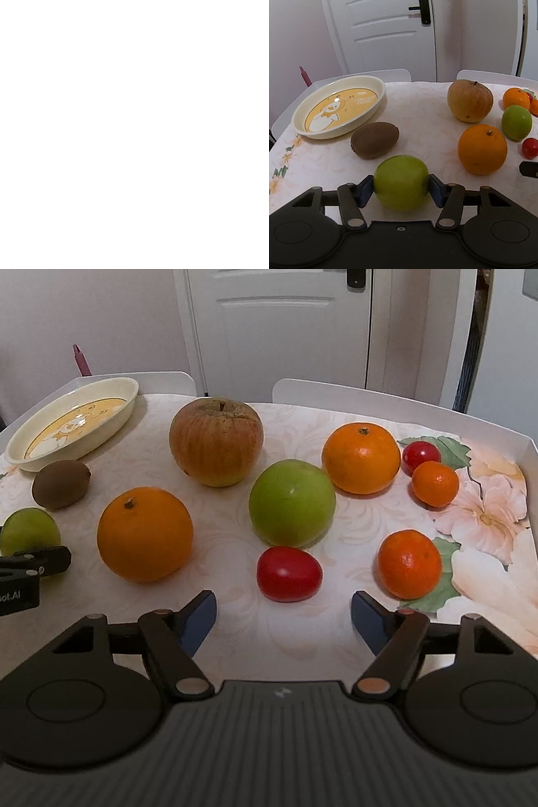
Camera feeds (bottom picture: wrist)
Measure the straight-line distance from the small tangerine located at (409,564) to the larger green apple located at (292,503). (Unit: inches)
About 2.9 in.
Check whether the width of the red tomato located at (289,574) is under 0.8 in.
No.
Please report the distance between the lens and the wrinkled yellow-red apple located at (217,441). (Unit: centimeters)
About 19.9 cm.
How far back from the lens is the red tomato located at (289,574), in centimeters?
About 16.1 cm.
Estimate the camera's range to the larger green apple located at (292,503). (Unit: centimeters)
About 17.4 cm.
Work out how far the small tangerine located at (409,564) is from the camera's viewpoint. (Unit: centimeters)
About 15.4 cm.
